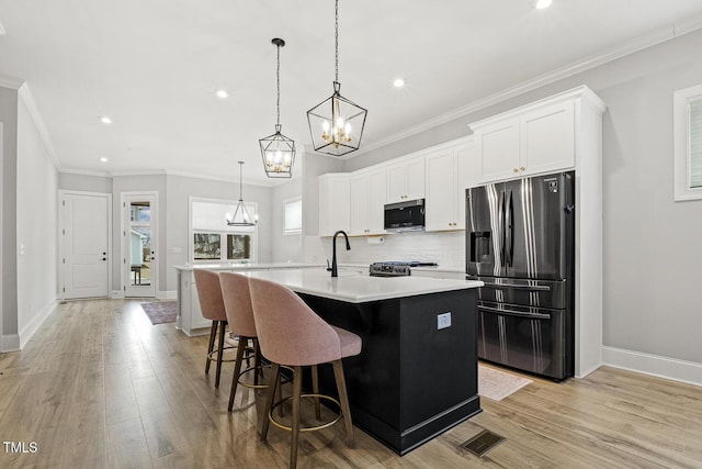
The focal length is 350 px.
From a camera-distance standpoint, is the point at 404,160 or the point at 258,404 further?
the point at 404,160

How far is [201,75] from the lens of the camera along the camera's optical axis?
369 centimetres

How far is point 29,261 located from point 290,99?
388 cm

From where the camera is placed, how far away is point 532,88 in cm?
385

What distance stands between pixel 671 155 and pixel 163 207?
8620 millimetres

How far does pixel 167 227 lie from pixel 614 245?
8170mm

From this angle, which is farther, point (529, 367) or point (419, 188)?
point (419, 188)

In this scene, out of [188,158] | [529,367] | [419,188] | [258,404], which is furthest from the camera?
[188,158]

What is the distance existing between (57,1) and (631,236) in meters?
4.98

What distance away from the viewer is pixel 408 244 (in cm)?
534

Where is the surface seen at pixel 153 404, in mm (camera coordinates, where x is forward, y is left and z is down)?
(2475, 1386, 1190)

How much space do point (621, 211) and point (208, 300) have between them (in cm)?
373

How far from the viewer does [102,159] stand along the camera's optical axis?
704 cm

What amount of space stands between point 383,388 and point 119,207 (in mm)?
8267

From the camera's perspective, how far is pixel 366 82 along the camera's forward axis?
3.88 meters

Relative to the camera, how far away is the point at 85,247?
7.72m

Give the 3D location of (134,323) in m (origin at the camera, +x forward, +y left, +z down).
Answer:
(5.24, 3.21, 1.32)

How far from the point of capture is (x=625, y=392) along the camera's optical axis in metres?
2.64

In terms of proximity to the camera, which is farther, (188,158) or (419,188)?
(188,158)

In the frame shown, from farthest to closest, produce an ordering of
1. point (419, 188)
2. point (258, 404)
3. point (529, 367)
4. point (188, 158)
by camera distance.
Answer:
point (188, 158) → point (419, 188) → point (529, 367) → point (258, 404)

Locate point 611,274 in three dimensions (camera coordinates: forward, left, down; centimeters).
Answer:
(324, -239, 36)

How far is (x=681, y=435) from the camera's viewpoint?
2039 mm

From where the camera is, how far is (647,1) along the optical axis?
103 inches
